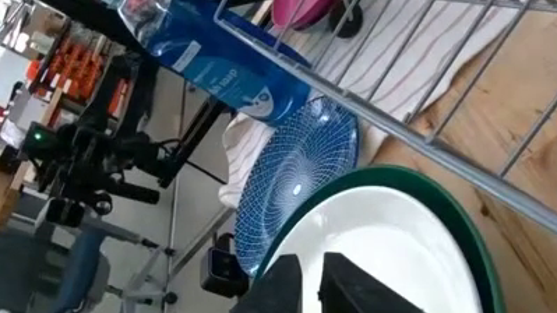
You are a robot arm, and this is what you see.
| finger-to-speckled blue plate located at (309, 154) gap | 418 mm |
